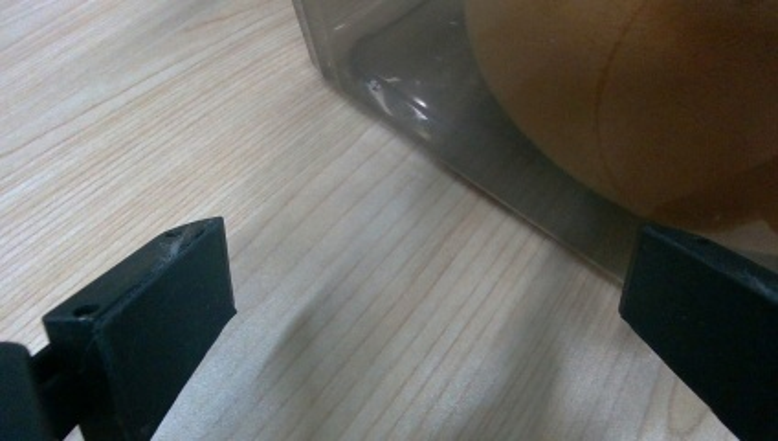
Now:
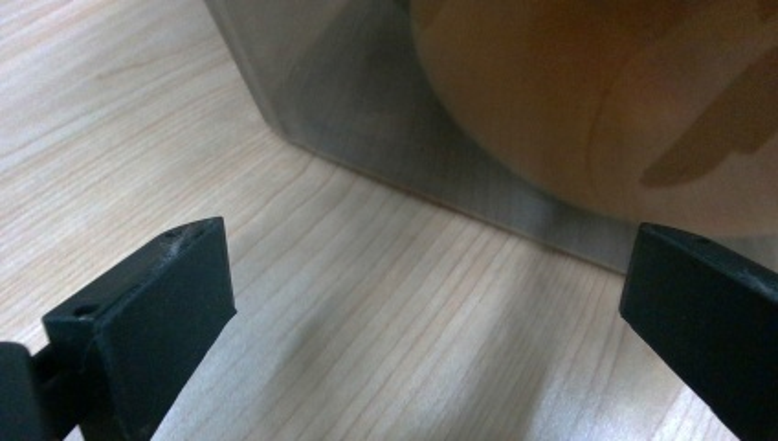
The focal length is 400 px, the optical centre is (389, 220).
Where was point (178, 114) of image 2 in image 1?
[265, 61]
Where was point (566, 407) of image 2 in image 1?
hidden
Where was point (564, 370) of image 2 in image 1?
hidden
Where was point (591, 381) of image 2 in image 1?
hidden
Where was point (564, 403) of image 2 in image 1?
hidden
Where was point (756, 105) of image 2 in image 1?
out of view
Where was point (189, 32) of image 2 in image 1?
out of view
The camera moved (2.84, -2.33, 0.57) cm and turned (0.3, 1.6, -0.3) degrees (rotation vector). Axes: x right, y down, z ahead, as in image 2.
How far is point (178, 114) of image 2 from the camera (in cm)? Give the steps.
Same point in image 1: (265, 61)
Lens distortion: small
Corrected for the turn = (265, 61) rotated by (-0.3, -1.6, 0.3) degrees = (254, 61)
Disparity in x = 254 − 178 = 76 px
Pixels from centre = 254 − 389 = -135 px
Depth = (focal length × move right − pixels from centre × move ahead) / disparity = (400 × 2.84 − (-135) × 0.57) / 76 = (1136 − (-76.95)) / 76 = 1212.95 / 76 = 16.0 cm
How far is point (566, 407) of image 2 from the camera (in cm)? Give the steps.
Same point in image 1: hidden, so can't triangulate
Estimated depth ≈ 11.3 cm
